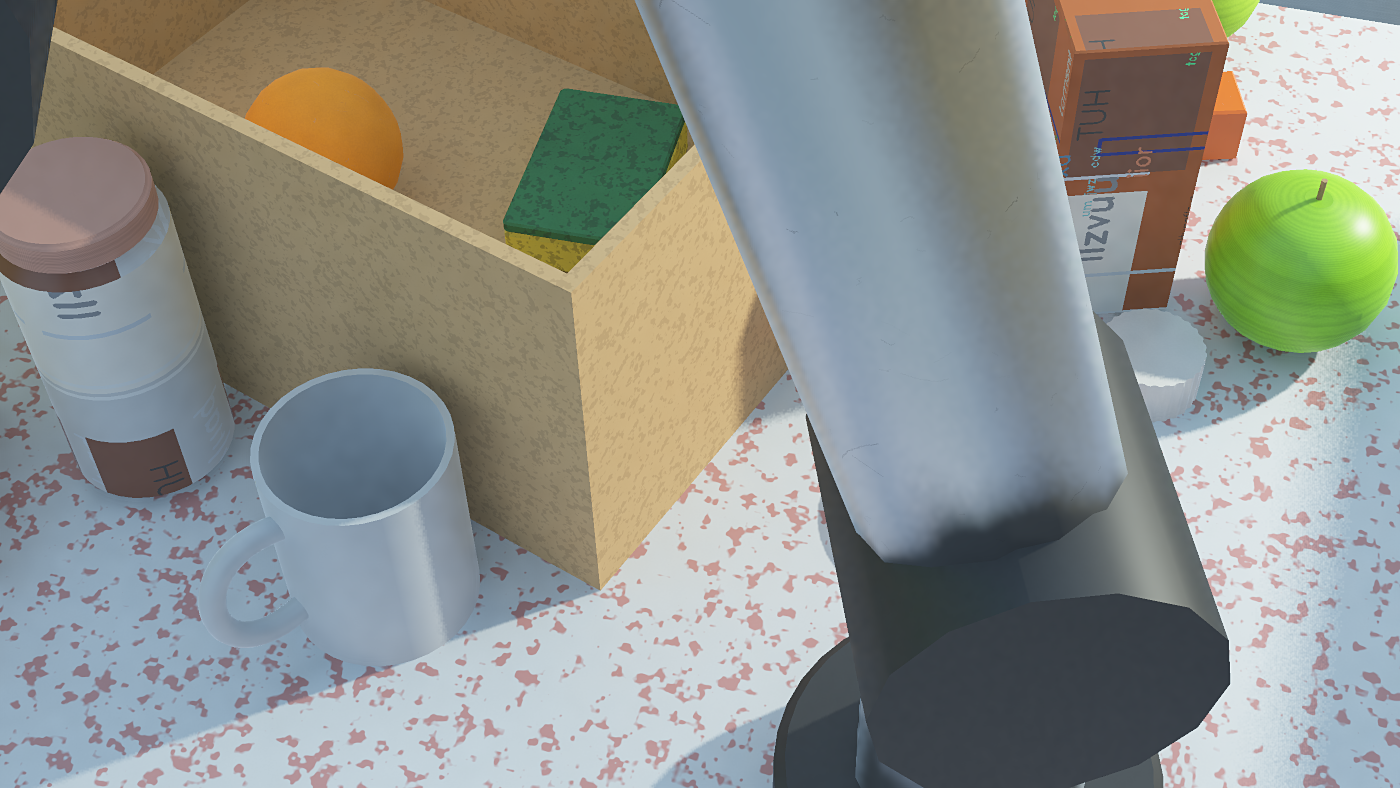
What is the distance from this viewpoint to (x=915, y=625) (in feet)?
1.697

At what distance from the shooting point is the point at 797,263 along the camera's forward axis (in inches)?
17.04

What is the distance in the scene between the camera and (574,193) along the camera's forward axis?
873mm

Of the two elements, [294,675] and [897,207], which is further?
[294,675]

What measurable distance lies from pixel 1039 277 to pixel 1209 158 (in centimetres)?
50.9

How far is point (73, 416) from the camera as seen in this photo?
760mm

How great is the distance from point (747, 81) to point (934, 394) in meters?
0.106

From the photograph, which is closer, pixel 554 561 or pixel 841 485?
pixel 841 485

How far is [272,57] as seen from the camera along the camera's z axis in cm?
98.2

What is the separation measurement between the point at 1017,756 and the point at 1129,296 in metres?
0.341

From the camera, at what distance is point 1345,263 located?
0.789 m

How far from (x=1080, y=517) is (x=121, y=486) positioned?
0.434m

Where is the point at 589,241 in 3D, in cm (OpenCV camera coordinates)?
(-4.9, -6.8, 85.7)

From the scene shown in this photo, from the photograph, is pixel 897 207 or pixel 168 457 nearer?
pixel 897 207

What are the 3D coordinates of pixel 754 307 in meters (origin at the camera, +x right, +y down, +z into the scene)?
(0.022, -0.035, 0.778)

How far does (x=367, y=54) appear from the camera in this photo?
0.982m

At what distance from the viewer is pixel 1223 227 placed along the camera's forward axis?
81.7 cm
